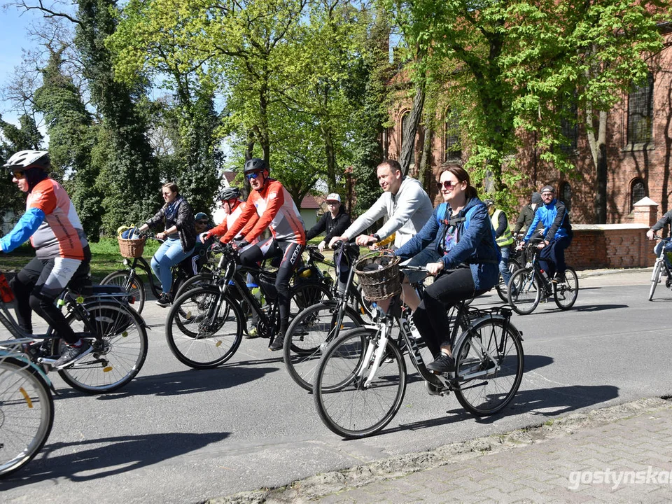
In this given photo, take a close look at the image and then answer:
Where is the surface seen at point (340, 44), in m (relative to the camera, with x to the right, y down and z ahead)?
(0.21, -9.84, 30.78)

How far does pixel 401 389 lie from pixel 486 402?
3.18 feet

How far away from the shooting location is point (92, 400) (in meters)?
5.70

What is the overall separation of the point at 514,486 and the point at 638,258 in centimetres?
2216

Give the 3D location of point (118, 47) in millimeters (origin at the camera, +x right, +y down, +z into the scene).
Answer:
(-10762, -10103, 32104)

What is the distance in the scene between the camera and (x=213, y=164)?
136 feet

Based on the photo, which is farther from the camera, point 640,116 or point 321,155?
point 321,155

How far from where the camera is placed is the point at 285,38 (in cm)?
2824

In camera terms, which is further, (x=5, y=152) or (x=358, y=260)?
(x=5, y=152)

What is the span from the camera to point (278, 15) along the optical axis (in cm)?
2677

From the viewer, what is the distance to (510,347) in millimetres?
5398

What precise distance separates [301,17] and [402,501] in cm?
2758

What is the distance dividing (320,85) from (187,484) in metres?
32.1

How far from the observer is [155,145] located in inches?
2099

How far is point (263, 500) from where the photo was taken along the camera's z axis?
12.2 feet

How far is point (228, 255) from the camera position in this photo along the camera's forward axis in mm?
6924

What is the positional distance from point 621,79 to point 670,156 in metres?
11.6

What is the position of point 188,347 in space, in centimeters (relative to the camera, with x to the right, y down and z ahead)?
(-154, 100, 679)

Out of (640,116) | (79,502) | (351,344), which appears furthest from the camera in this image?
(640,116)

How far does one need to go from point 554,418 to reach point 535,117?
67.2ft

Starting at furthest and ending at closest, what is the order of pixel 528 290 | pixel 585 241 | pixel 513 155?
pixel 513 155
pixel 585 241
pixel 528 290

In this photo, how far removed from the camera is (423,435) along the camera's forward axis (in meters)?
4.89

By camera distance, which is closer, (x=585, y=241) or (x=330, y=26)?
(x=585, y=241)
